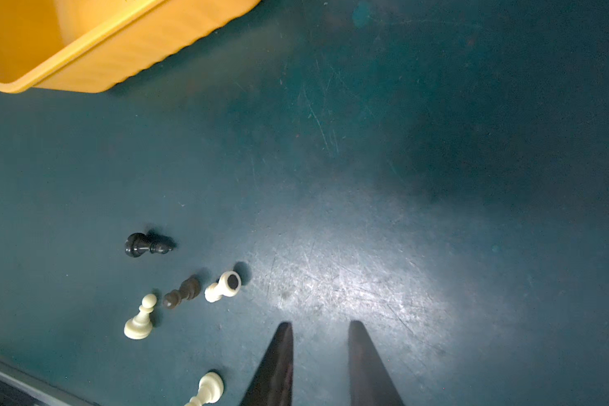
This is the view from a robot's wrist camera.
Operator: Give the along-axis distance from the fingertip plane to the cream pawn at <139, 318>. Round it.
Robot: 11 centimeters.
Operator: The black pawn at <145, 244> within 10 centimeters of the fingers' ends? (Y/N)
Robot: N.
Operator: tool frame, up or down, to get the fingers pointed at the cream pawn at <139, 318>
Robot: Down.
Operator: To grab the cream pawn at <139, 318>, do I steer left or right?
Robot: Left.
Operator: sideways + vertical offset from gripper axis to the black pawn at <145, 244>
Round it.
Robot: Left 15 centimeters, down 6 centimeters.
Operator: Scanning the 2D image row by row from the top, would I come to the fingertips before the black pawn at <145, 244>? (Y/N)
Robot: N.
